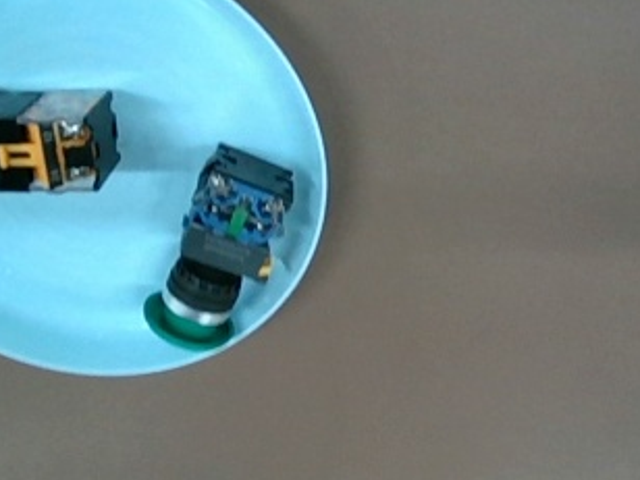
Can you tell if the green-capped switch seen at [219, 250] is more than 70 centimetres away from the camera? no
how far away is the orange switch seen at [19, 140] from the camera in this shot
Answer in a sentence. The image puts the orange switch seen at [19, 140] at a depth of 29.1 centimetres.
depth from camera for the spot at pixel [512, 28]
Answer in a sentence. From the lens, the spot at pixel [512, 28] is about 30.5 centimetres away.
